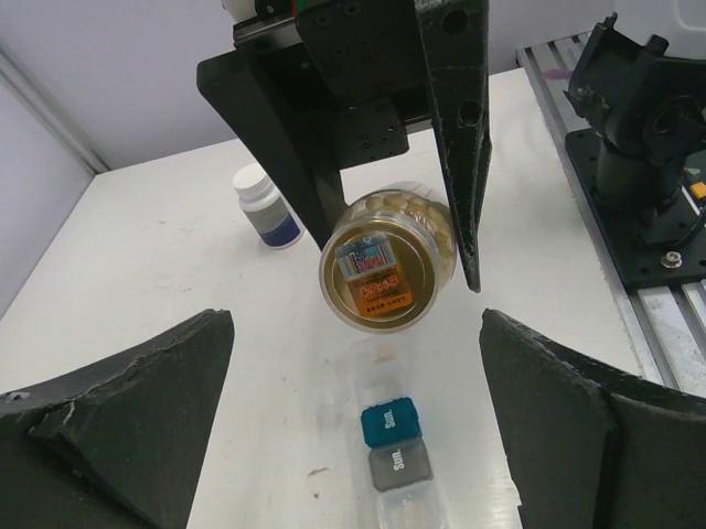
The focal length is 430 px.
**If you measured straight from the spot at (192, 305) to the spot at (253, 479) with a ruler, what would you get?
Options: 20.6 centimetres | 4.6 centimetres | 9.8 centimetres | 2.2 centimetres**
20.6 centimetres

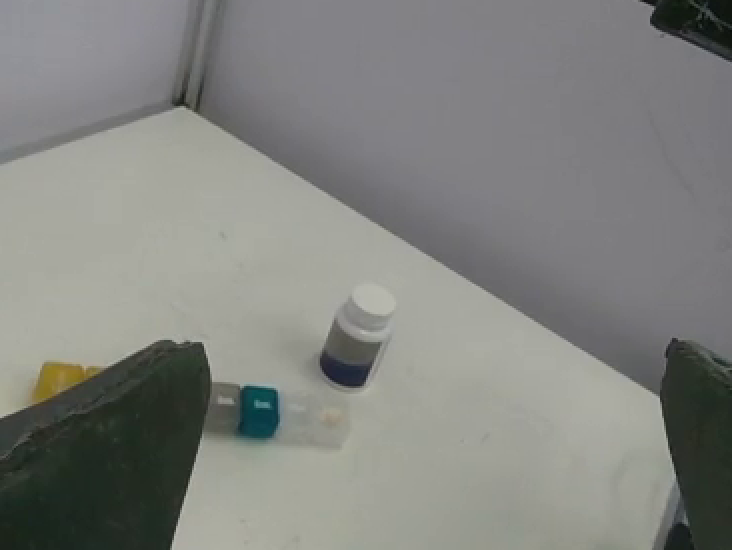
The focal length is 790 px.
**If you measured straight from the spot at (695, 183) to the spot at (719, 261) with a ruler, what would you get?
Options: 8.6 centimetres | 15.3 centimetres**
8.6 centimetres

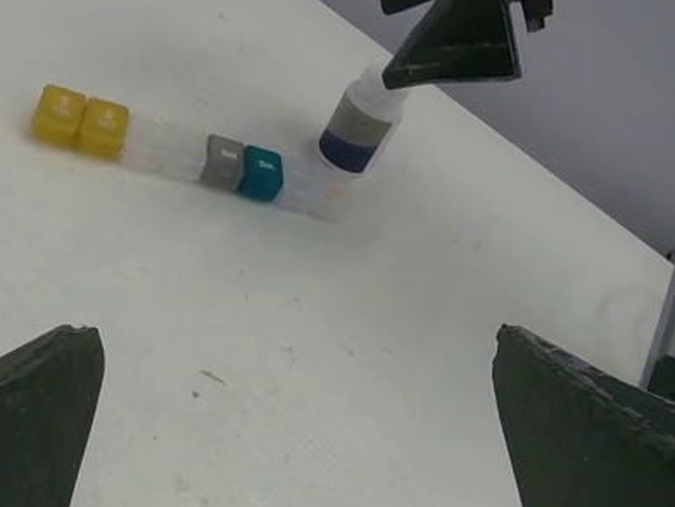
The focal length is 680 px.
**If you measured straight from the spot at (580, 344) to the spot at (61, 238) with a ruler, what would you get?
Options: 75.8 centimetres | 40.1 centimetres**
40.1 centimetres

